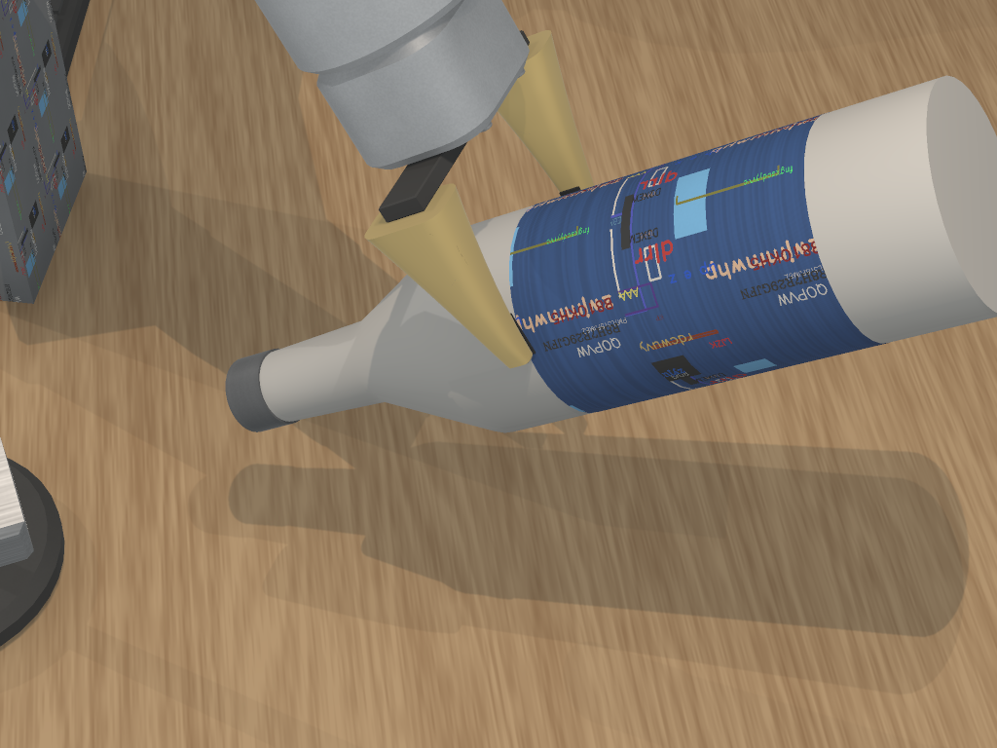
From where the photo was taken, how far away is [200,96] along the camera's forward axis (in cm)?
100.7

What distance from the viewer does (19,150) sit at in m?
0.866

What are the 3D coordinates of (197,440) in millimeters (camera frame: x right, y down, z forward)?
(-135, 30, 853)

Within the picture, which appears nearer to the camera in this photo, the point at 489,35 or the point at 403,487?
the point at 489,35

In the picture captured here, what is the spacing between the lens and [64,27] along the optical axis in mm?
1022

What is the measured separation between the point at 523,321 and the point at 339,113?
0.302 ft

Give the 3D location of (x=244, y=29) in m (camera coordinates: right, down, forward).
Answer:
(-0.139, -0.189, 1.044)

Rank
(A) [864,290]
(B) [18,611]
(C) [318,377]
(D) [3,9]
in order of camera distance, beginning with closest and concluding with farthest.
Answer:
(A) [864,290] < (C) [318,377] < (B) [18,611] < (D) [3,9]

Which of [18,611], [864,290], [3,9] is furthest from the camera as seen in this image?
[3,9]

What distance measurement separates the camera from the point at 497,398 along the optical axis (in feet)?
2.148

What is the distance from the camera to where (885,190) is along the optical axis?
1.847 ft

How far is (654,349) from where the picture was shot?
61.7 centimetres

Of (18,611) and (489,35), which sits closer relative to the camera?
(489,35)

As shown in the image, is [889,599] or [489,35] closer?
[489,35]

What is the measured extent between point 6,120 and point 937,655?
46.4cm

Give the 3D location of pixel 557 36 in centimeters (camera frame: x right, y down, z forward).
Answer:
(3.2, -18.5, 104.2)

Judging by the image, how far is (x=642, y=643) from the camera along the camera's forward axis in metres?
0.784

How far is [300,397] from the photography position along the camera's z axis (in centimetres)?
72.0

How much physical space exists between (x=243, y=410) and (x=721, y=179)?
22.9cm

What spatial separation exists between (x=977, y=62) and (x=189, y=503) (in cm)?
49.6

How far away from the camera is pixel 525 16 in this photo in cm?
105.4

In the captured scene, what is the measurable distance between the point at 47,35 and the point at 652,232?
0.397 meters

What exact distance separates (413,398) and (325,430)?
18.2 cm
